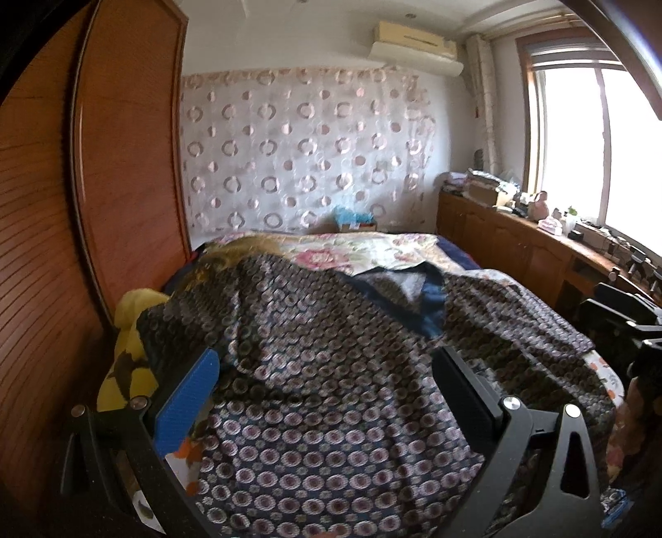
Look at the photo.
<question>Please tell me the depth of the low wooden cabinet seen at (517,243) as seen from the camera. It may not be in the frame, in which case answer 'missing'.</question>
<answer>1.25m</answer>
<question>Judging from the image, how far is the point at (479,250) from the point at (154,217)?</question>
<answer>1.98m</answer>
